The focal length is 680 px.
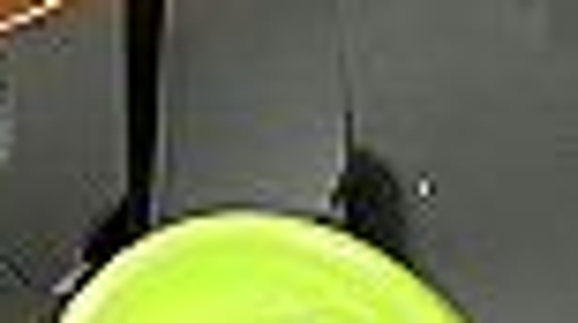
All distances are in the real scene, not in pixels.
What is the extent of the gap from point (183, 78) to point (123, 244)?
15.2 cm

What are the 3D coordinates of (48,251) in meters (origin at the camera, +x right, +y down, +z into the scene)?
(-0.192, 0.075, 0.588)

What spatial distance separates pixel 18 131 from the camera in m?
0.64

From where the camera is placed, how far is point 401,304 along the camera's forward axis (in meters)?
0.12

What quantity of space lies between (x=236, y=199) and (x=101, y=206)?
0.11 metres

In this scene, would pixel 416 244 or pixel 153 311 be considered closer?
pixel 153 311

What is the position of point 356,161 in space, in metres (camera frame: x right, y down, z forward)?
(0.046, 0.000, 0.459)

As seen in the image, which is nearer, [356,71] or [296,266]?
[296,266]

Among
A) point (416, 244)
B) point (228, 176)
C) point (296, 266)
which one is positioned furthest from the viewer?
point (228, 176)

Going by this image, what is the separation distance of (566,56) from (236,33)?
0.29 m

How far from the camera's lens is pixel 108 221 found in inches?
22.19

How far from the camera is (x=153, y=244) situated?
14.6cm

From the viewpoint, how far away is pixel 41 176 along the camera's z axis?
612 millimetres

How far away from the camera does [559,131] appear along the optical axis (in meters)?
0.40

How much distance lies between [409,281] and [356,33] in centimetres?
37.6

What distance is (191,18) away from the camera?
63.0cm

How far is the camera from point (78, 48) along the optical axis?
62.3 centimetres

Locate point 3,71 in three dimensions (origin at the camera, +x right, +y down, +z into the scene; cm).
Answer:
(-24.7, -7.7, 66.1)

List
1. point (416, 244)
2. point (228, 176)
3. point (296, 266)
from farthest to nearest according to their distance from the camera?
point (228, 176), point (416, 244), point (296, 266)

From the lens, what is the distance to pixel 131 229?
1.834ft

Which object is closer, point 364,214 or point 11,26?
point 364,214

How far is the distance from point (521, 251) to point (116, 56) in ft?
1.23

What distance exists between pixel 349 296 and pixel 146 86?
49.0 centimetres
